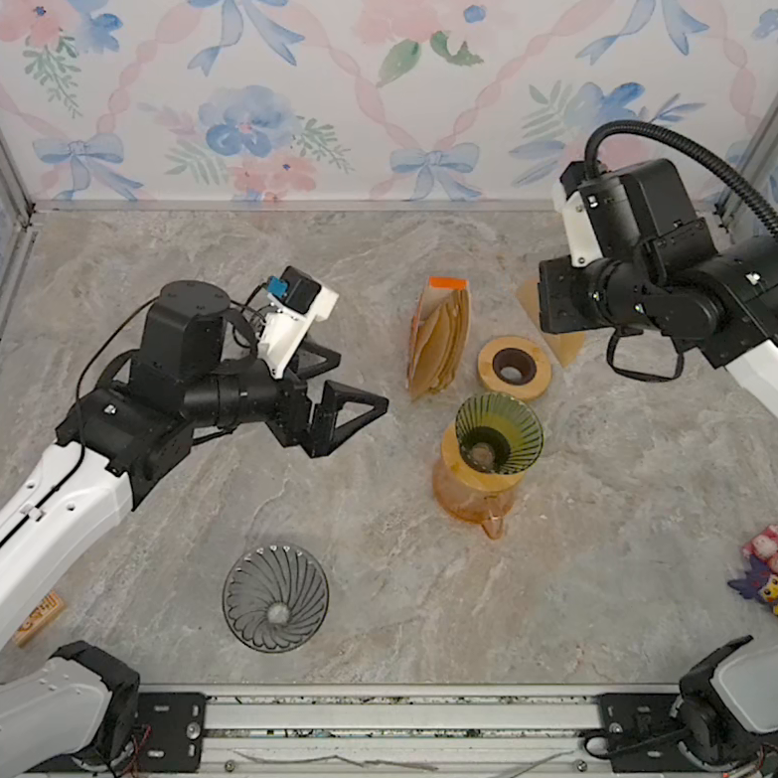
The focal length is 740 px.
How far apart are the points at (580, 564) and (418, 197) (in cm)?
65.0
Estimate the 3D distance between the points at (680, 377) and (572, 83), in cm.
66.8
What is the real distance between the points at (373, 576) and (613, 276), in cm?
47.5
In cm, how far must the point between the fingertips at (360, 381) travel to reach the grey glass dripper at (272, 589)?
27.6
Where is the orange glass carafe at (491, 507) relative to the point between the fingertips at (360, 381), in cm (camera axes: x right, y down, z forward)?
17.0, 18.2, 19.4
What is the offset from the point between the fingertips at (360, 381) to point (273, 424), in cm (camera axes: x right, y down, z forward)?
-8.0, 3.2, -5.8
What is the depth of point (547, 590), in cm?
85.3
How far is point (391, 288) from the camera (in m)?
1.141
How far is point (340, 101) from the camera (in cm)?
113.9
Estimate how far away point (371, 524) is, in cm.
90.0
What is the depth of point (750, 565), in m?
0.859
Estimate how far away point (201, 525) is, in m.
0.899
